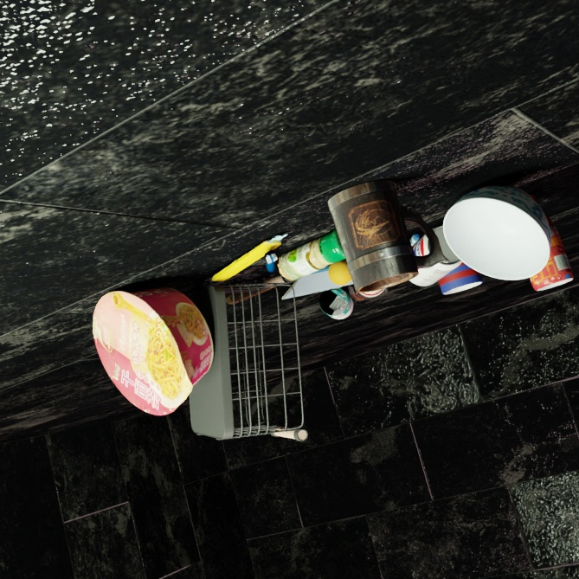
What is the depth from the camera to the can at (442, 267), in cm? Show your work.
Opposite edges: (409, 280), (451, 250)
Actual size across the view ≈ 8.2 cm
Apparent size = sqrt((451 - 409)^2 + (280 - 250)^2) = 52 px
Focal length ≈ 790 px
Distance = focal length * actual size / apparent size = 790 * 8.2 / 52 = 124.6 cm
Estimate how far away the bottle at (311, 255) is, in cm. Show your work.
Opposite edges: (279, 272), (340, 244)
Actual size across the view ≈ 9.1 cm
Apparent size = sqrt((340 - 279)^2 + (272 - 244)^2) = 67 px
Distance = focal length * actual size / apparent size = 790 * 9.1 / 67 = 107.3 cm
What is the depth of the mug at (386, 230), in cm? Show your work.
Opposite edges: (369, 181), (406, 282)
Actual size across the view ≈ 12.1 cm
Apparent size = sqrt((406 - 369)^2 + (282 - 181)^2) = 108 px
Distance = focal length * actual size / apparent size = 790 * 12.1 / 108 = 88.5 cm
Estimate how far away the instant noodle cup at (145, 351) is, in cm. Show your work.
Opposite edges: (158, 288), (158, 416)
Actual size across the view ≈ 17.2 cm
Apparent size = 416 - 288 = 128 px
Distance = focal length * actual size / apparent size = 790 * 17.2 / 128 = 106.2 cm
